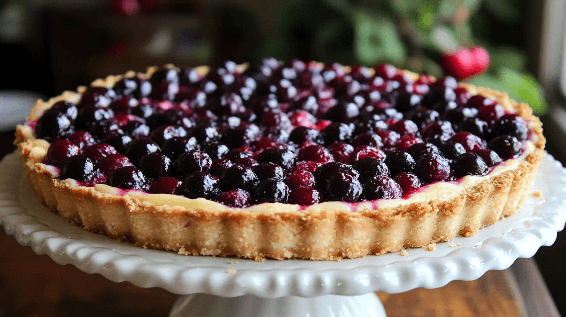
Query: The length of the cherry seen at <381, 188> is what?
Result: 0.017 m
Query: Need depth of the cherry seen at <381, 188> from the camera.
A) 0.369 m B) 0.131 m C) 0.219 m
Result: A)
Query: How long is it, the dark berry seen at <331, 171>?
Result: 0.018 m
